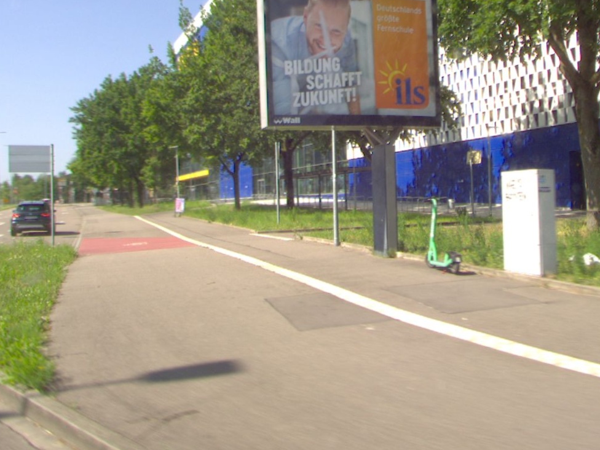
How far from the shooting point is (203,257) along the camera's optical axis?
13.5 metres

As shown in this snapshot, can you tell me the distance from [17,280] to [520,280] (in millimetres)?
8017

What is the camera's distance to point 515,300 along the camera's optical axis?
7.27 m

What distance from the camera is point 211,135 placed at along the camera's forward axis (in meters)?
40.6

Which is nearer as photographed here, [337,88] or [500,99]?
[337,88]

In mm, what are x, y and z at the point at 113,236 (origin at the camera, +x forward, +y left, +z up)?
(24538, 7390, -437)

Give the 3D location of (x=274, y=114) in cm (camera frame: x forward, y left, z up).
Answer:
(1106, 47, 195)

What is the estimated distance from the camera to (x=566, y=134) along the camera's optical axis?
31976mm

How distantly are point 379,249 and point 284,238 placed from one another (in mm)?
6514

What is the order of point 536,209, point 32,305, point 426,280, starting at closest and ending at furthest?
point 32,305
point 536,209
point 426,280

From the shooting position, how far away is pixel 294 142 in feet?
128

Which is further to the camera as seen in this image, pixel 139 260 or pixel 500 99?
pixel 500 99

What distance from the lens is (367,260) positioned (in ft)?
38.0

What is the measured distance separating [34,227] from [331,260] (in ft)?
66.9

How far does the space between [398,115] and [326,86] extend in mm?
1638

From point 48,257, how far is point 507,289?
411 inches

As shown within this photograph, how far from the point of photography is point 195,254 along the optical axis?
14.4 metres

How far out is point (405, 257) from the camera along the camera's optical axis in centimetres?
1157

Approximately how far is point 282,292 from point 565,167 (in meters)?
28.2

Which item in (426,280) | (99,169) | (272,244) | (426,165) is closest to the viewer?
(426,280)

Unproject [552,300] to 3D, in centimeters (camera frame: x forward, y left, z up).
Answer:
(718, -305, -88)

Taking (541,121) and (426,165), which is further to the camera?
(426,165)

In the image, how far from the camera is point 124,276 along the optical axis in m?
11.0
